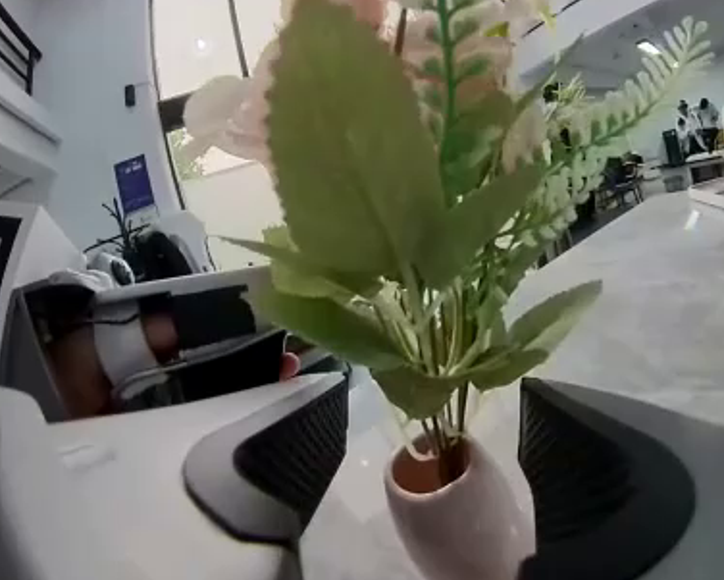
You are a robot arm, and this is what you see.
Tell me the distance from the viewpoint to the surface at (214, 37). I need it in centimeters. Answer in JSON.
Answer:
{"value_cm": 244.8}
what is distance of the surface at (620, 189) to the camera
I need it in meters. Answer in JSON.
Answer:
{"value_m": 3.568}
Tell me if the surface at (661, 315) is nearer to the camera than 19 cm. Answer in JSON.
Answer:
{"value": false}
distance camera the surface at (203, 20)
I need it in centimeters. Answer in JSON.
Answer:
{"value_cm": 237.0}
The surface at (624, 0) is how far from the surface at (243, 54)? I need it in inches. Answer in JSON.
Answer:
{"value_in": 177.2}
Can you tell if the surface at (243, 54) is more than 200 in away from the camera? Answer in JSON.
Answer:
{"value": false}
